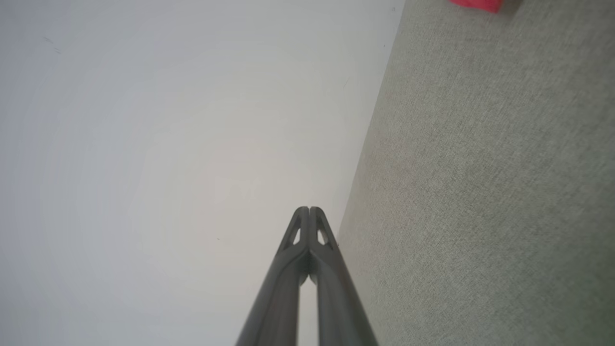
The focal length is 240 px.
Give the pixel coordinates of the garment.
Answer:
(477, 3)

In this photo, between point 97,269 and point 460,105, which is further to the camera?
point 97,269

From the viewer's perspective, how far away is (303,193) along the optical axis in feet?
2.015

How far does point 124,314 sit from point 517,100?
0.980 metres

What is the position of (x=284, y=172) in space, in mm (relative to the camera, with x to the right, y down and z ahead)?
(-55, 0, 583)

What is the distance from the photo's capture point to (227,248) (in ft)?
2.087

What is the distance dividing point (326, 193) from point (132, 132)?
462 millimetres

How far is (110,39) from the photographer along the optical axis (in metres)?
0.419

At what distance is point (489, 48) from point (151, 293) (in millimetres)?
893

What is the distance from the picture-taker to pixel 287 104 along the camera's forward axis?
0.536 m

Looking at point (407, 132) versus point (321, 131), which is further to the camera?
point (321, 131)

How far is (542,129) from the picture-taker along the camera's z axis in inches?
4.63

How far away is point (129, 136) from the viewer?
19.51 inches

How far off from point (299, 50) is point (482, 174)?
17.63 inches

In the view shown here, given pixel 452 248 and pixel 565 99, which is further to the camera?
pixel 452 248

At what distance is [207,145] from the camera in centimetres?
54.0

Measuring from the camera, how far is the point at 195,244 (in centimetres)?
62.5

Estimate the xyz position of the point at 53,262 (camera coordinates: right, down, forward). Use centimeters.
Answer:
(-65.1, 22.9, 58.0)
